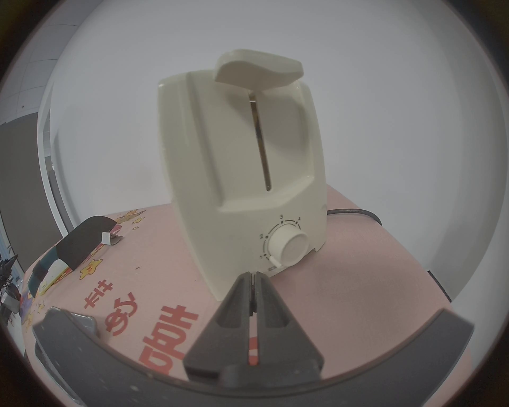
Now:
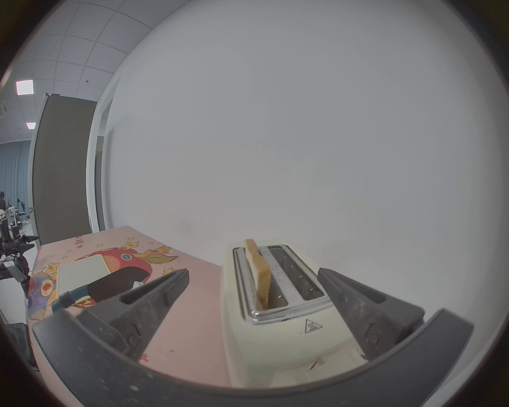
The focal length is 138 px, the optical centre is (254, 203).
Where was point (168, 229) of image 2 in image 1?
[130, 190]
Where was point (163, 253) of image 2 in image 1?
[131, 214]
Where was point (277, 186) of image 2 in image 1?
hidden
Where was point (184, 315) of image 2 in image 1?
[151, 237]
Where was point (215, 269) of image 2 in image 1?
hidden
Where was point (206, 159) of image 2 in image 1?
[149, 101]
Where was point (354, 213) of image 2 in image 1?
hidden
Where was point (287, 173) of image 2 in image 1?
hidden
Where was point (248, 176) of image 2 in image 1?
hidden
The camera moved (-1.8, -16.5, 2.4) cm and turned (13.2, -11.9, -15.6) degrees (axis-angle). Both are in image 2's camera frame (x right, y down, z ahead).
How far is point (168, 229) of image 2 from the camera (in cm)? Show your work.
Match in image 1: (130, 190)
Lens distortion: too large to triangulate
Depth by eye: about 50.4 cm
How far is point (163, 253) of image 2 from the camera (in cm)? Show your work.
Match in image 1: (131, 214)
Lens distortion: too large to triangulate
Depth by eye: about 45.2 cm
